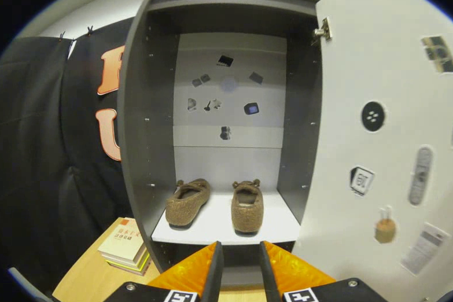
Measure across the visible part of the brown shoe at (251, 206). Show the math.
True span ≈ 6.5 cm
Endpoints: (231, 206), (262, 206)
Span in the image = 262 − 231 = 31 px
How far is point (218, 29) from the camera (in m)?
0.45
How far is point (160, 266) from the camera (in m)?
0.38
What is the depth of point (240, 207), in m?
0.37
